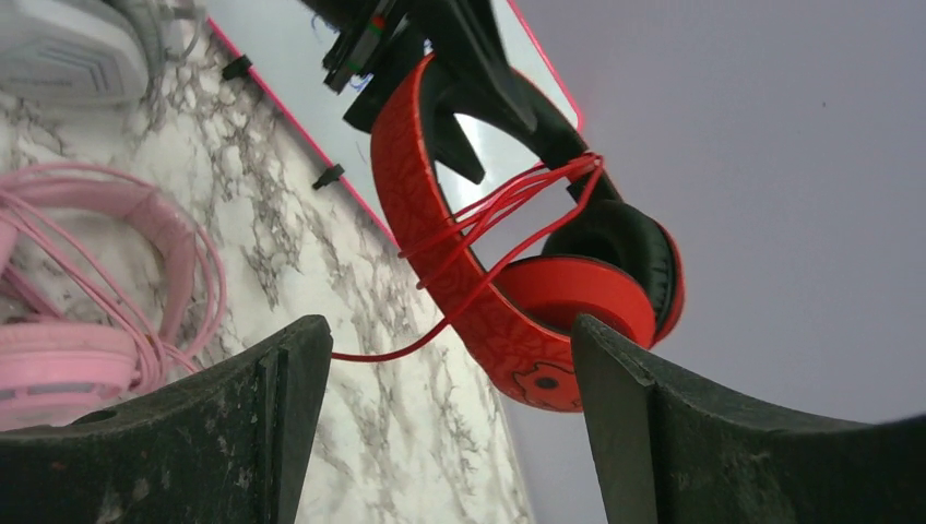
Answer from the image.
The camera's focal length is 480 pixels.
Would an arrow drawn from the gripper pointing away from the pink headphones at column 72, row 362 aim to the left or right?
Right
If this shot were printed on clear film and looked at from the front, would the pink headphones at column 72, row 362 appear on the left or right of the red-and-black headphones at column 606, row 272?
Left
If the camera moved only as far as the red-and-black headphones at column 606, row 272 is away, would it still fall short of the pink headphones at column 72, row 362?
Yes
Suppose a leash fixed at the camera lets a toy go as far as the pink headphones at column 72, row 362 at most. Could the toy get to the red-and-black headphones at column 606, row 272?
Yes
